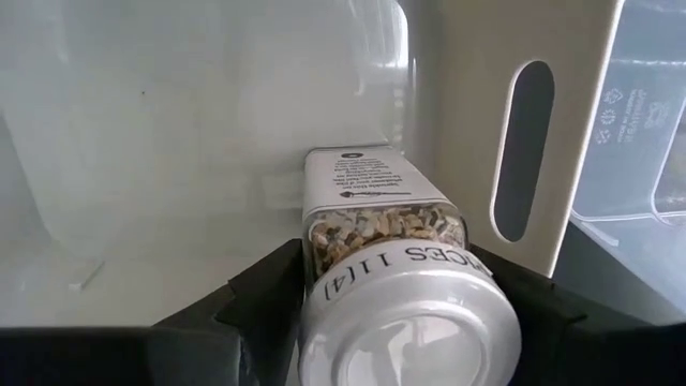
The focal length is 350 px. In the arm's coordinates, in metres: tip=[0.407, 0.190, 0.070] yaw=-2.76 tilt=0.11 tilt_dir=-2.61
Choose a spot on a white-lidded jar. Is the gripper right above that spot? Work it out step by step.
White-lidded jar: pixel (392, 273)
Spot straight below the gripper: (377, 253)
Gap right in the picture ≈ -0.006 m, ignoring height (the point only appears right of the landing spot because of the viewpoint)
Gap up in the picture ≈ 0.017 m, ignoring height (the point only appears below the landing spot because of the viewpoint)
Picture right, in the arm's axes = (cos(yaw), sin(yaw)) = (cos(-2.76), sin(-2.76)) = (-0.928, -0.372)
Picture up, in the arm's axes = (-sin(yaw), cos(yaw)) = (0.372, -0.928)
Move = gap right * picture right + gap up * picture up = -0.006 * (-0.928, -0.372) + 0.017 * (0.372, -0.928) = (0.012, -0.014) m
Target = tip + move = (0.407, 0.190) + (0.012, -0.014) = (0.419, 0.176) m
Length of the move = sqrt(0.012^2 + (-0.014)^2) = 0.018 m
Lined up (within 0.02 m)? 0.018 < 0.02, so yes
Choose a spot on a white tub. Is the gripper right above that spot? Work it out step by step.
White tub: pixel (161, 150)
Spot straight below the gripper: (377, 253)
Gap right in the picture ≈ -0.083 m
Gap up in the picture ≈ 0.022 m
Picture right, in the arm's axes = (cos(yaw), sin(yaw)) = (cos(-2.76), sin(-2.76)) = (-0.928, -0.372)
Picture up, in the arm's axes = (-sin(yaw), cos(yaw)) = (0.372, -0.928)
Move = gap right * picture right + gap up * picture up = -0.083 * (-0.928, -0.372) + 0.022 * (0.372, -0.928) = (0.085, 0.010) m
Target = tip + move = (0.407, 0.190) + (0.085, 0.010) = (0.492, 0.200) m
Length of the move = sqrt(0.085^2 + 0.010^2) = 0.086 m
Lined up (within 0.02 m)? 0.086 >= 0.02, so no
